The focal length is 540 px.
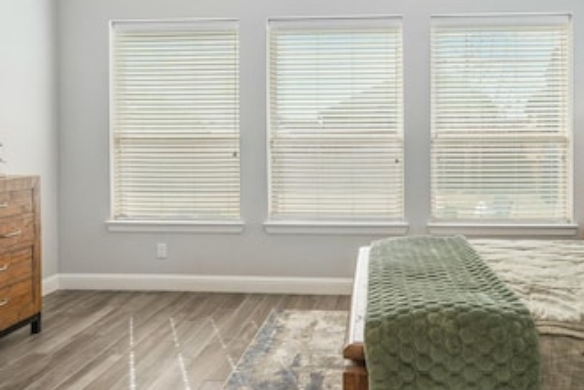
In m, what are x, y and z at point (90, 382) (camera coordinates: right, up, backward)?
(-1.03, -0.96, -3.09)

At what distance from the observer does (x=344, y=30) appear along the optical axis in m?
4.31

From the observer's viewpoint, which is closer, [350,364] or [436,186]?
[350,364]

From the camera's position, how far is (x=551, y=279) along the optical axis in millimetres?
2172

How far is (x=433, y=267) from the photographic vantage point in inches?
92.7

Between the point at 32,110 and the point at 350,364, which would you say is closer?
the point at 350,364

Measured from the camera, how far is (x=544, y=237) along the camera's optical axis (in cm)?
415

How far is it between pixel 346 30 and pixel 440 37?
768 mm

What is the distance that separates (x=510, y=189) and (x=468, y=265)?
216 cm

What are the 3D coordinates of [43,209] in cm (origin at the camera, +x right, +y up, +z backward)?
(-199, -9, -469)

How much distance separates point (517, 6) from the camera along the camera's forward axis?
403 cm

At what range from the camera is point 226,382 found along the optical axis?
297 centimetres

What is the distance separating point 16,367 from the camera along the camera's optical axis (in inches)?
131

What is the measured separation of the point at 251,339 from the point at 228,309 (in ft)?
2.22

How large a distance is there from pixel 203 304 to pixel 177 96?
1.72 m

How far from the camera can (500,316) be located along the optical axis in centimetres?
168

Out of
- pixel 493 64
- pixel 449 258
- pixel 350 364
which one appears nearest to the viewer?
pixel 350 364

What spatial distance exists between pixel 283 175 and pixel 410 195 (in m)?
1.07

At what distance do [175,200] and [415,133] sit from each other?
210 cm

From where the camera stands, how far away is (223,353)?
336 cm

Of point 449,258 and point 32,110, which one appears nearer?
point 449,258

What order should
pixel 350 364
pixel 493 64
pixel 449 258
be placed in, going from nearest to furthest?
pixel 350 364 → pixel 449 258 → pixel 493 64

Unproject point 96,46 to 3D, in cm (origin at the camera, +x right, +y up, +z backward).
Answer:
(-164, 127, -470)
